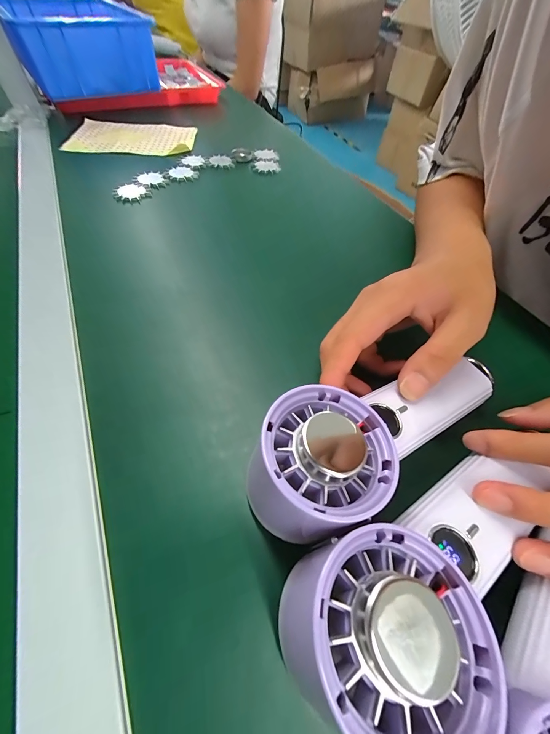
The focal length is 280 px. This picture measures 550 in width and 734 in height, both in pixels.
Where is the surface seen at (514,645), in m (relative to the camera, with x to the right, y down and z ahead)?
(0.099, 0.115, 0.117)

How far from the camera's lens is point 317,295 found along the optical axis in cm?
88.3

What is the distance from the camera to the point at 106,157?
16.27 inches

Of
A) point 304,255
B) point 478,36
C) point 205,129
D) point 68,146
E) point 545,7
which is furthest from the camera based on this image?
point 304,255

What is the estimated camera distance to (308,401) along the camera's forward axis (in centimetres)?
14.7

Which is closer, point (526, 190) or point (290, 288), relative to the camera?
point (526, 190)

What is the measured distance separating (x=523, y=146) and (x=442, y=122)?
107 mm

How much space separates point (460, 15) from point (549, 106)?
1.605 feet

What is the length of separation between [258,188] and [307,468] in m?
0.560

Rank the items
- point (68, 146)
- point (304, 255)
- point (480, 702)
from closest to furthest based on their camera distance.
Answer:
point (480, 702) → point (68, 146) → point (304, 255)

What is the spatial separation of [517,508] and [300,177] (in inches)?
25.27

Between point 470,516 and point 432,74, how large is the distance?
7.833 feet

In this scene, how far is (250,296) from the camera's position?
2.666 ft

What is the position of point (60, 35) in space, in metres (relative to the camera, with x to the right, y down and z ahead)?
(-0.294, -0.456, 0.389)

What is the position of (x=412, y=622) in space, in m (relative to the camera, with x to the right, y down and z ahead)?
(0.044, 0.083, 0.092)

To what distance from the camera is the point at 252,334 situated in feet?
2.976

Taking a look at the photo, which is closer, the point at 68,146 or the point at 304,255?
the point at 68,146

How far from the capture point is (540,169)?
21.7 centimetres

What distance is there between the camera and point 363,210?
74.5cm

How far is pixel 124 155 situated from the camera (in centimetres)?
41.6

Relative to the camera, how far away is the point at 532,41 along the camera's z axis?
0.175 meters

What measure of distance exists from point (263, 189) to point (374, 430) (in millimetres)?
554
